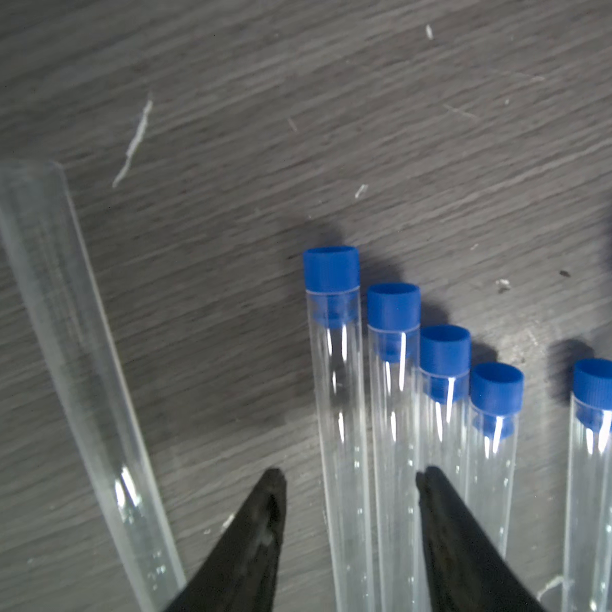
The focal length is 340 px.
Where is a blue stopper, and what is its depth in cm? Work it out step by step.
Position in the image: (330, 269)
Endpoints: (330, 247), (335, 328)
Span in the image = √((335 - 330)² + (328 - 247)²) = 81 px
Real span ≈ 2.3 cm
Distance = focal length · real span / span in the image = 340 · 2.3 / 81 = 9.7 cm
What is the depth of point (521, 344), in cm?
11.5
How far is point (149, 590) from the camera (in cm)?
12.1
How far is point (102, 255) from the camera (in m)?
0.10
